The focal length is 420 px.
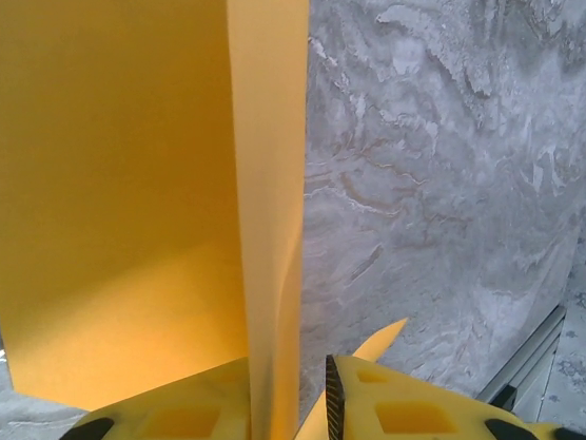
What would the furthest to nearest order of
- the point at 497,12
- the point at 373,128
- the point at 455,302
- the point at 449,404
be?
the point at 455,302, the point at 497,12, the point at 373,128, the point at 449,404

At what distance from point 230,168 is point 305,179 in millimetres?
39

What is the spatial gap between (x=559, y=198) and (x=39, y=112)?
46.2 centimetres

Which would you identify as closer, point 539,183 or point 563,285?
point 539,183

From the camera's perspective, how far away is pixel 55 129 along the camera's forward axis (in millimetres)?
88

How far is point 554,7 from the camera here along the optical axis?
282 millimetres

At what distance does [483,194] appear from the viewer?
10.71 inches

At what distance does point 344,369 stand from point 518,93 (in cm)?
26.3

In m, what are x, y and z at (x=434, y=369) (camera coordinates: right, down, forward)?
(0.100, 0.105, 0.289)

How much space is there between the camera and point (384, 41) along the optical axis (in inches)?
6.42

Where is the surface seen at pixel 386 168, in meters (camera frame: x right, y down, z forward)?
(0.042, -0.023, 0.185)

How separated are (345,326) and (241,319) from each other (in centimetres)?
7.5

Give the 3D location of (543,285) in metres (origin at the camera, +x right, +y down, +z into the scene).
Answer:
(0.282, 0.074, 0.461)

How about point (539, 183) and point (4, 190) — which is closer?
point (4, 190)

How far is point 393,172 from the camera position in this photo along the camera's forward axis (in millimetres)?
190

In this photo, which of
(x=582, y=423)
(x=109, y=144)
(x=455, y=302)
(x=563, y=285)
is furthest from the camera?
(x=582, y=423)

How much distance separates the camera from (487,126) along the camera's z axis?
9.88 inches

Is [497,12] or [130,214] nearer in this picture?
[130,214]

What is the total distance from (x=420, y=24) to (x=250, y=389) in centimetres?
16.7

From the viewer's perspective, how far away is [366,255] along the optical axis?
0.629ft

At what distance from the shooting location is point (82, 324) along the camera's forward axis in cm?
10.4

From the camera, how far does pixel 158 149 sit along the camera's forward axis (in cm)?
10.4

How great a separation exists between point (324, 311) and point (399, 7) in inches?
5.07
